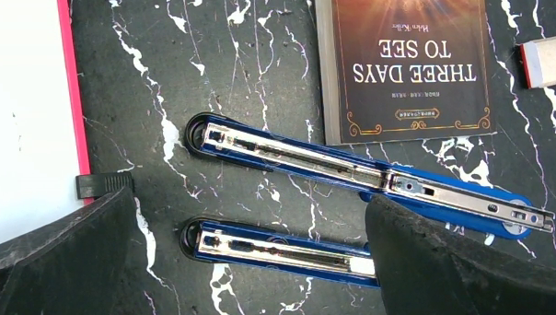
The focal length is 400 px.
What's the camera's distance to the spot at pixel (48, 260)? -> ~8.6 centimetres
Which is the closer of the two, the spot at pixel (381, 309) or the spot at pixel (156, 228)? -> the spot at pixel (156, 228)
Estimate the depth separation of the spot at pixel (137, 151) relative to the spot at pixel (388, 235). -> ~13.5 centimetres
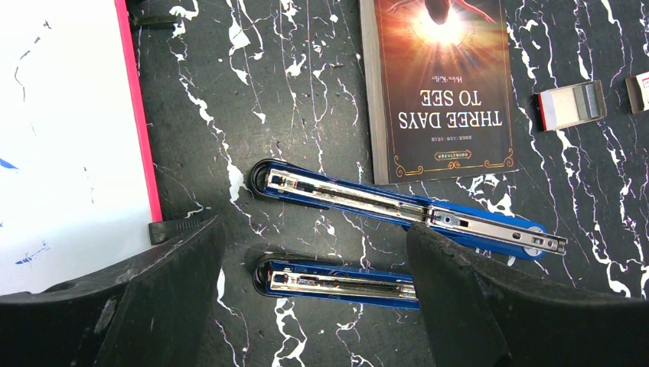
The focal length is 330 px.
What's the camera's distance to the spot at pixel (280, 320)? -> ~25.7 centimetres
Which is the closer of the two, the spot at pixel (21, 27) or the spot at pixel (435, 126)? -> the spot at pixel (21, 27)
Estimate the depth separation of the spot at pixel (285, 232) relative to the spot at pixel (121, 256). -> ~7.9 centimetres
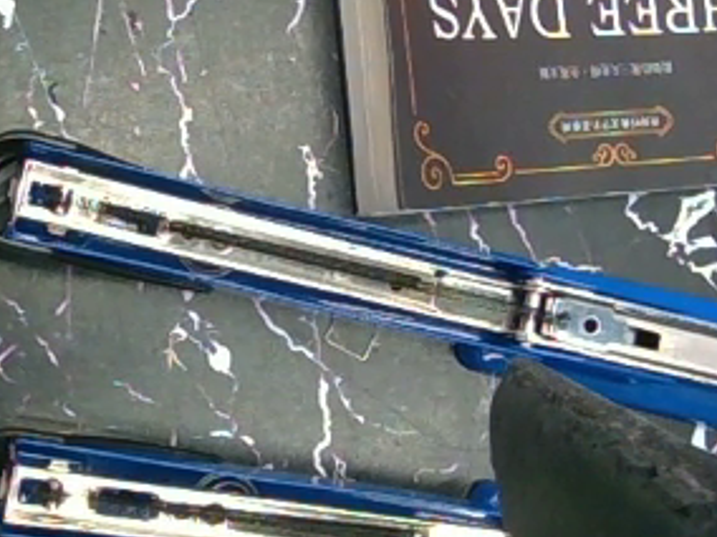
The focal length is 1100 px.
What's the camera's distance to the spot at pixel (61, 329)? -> ~26.6 centimetres
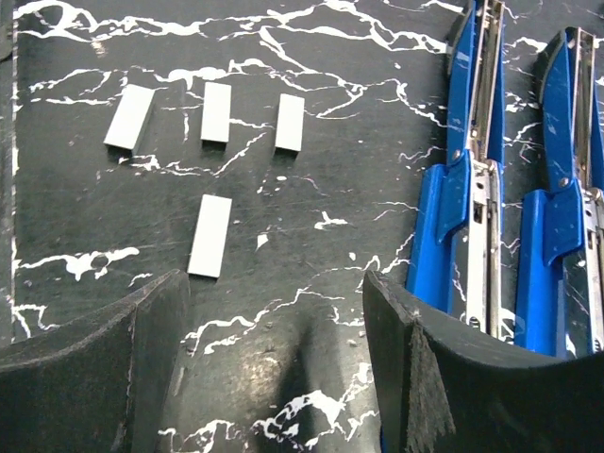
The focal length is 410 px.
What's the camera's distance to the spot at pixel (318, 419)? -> ~15.6 centimetres
